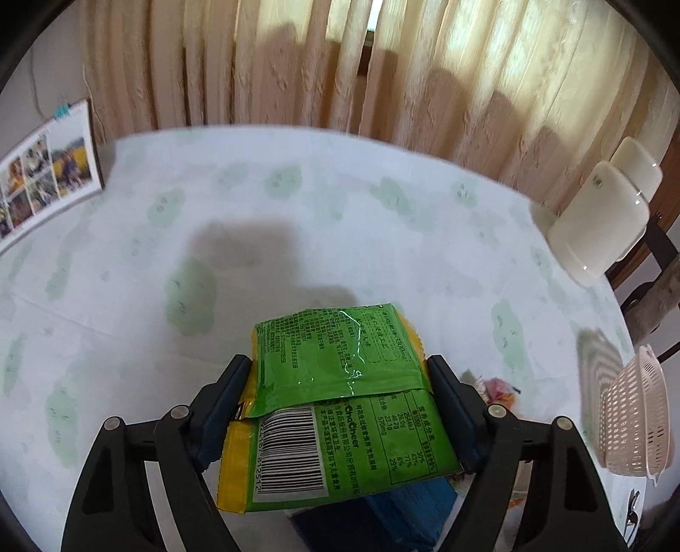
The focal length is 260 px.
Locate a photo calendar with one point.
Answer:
(47, 174)

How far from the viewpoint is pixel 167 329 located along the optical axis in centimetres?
15.8

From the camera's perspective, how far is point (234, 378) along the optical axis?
9.1 cm

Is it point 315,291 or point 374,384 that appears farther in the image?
point 315,291

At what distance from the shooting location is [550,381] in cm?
17.9

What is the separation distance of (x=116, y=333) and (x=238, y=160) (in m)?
0.245

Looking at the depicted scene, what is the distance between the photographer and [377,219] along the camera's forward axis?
25.6 cm

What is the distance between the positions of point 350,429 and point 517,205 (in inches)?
17.04

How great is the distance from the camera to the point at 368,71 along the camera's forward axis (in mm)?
535

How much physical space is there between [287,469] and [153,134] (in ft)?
1.425

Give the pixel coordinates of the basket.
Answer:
(633, 416)

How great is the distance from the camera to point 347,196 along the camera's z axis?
0.269 meters

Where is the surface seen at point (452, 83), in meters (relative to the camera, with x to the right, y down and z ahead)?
(0.336, -0.605, 0.537)

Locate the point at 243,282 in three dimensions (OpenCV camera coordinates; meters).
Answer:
(-0.072, -0.005, 0.191)

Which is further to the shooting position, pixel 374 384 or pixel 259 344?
pixel 259 344

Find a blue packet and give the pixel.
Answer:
(408, 510)

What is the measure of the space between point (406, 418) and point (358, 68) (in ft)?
2.533

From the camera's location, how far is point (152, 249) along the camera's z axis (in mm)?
193

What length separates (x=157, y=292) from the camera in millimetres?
172
